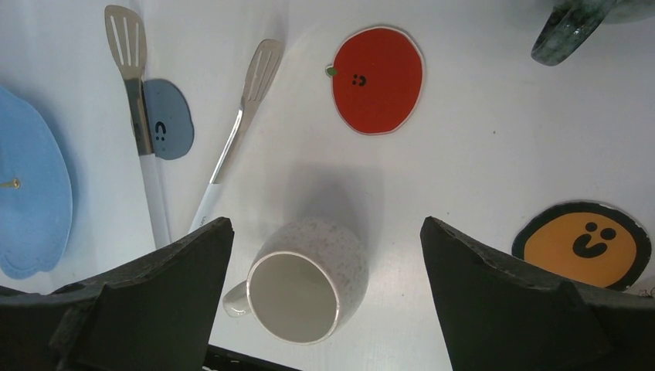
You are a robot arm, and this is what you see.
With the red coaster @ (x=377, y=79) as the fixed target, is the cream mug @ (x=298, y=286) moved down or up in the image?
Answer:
Up
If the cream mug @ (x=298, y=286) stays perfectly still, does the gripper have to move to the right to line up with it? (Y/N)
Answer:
N
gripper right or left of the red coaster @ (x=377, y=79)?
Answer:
Left
